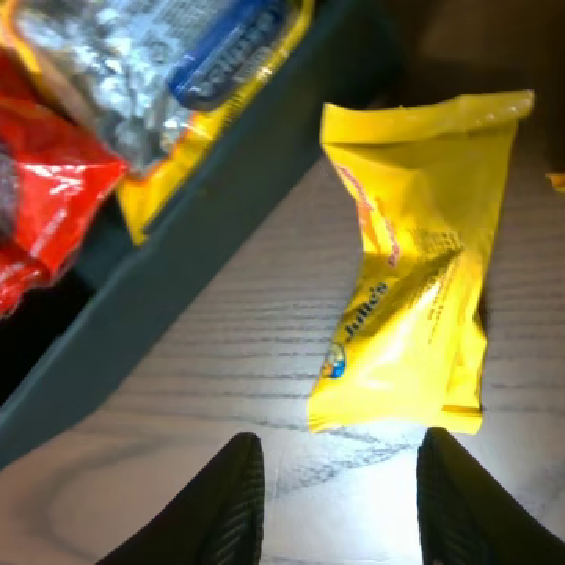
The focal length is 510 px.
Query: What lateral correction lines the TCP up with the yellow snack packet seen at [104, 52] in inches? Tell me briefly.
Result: Close to 3.1 in left.
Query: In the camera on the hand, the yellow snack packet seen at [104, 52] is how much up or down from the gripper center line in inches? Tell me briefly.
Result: Target offset 2.8 in up.
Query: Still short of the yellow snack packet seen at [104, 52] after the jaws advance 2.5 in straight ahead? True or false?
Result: true
